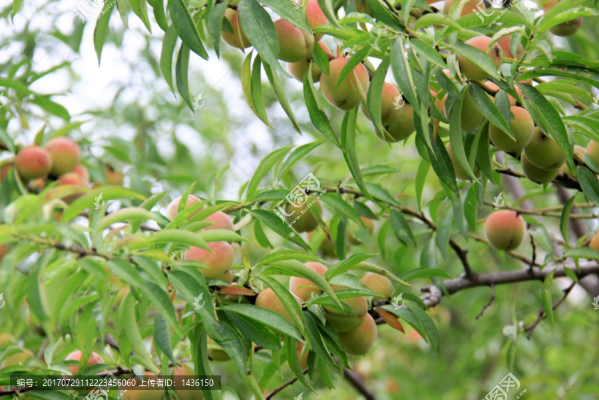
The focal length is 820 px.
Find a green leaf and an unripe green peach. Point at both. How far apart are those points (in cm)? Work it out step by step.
Green leaf: at (352, 151), depth ≈ 87.6 cm
Unripe green peach: at (346, 85), depth ≈ 87.4 cm
Gap in the image plane ≈ 6.9 cm
Depth gap = 87.6 - 87.4 = 0.2 cm
Distance = sqrt(gap in the image plane^2 + depth gap^2) = sqrt(6.9^2 + 0.2^2) = 6.9 cm
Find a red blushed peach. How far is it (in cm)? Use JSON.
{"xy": [212, 259], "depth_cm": 84.4}
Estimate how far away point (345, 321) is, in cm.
89.2
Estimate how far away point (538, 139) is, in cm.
92.1
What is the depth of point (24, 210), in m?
0.68
